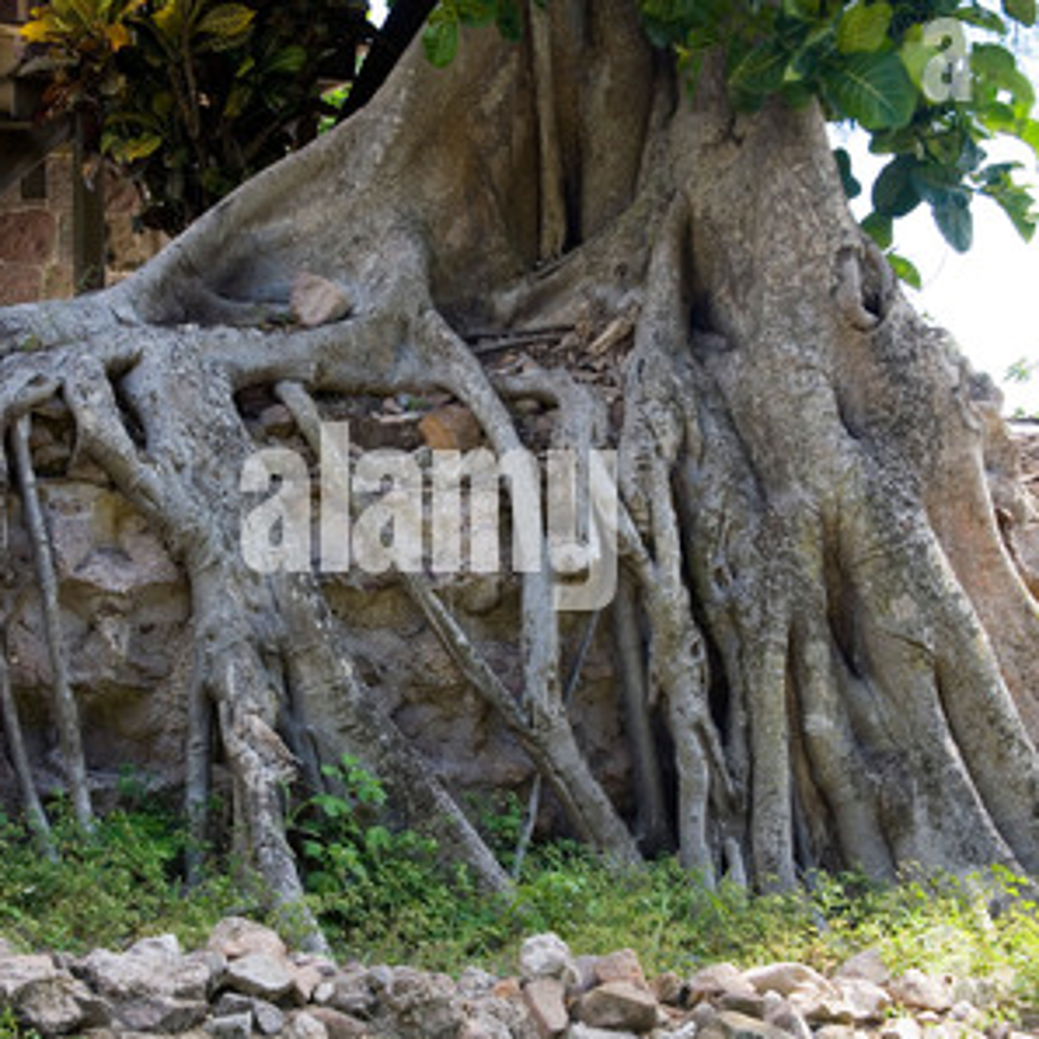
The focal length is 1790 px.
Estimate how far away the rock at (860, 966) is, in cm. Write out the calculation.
Endpoints: (838, 966), (891, 977)
Real size ≈ 16.6 cm
Size in the image = √((891 − 838)² + (977 − 966)²) = 54 px
Depth = focal length × real size / size in the image = 1790 × 16.6 / 54 = 550.3 cm
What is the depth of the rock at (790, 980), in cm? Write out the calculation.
Endpoints: (754, 989), (822, 974)
Real size ≈ 19.9 cm
Size in the image = √((822 − 754)² + (989 − 974)²) = 70 px
Depth = focal length × real size / size in the image = 1790 × 19.9 / 70 = 508.9 cm
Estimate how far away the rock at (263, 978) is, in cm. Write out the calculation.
Endpoints: (225, 966), (294, 986)
Real size ≈ 19.4 cm
Size in the image = √((294 − 225)² + (986 − 966)²) = 72 px
Depth = focal length × real size / size in the image = 1790 × 19.4 / 72 = 482.3 cm
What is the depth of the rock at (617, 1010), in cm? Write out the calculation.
Endpoints: (575, 1003), (659, 1013)
Real size ≈ 22.3 cm
Size in the image = √((659 − 575)² + (1013 − 1003)²) = 85 px
Depth = focal length × real size / size in the image = 1790 × 22.3 / 85 = 469.6 cm
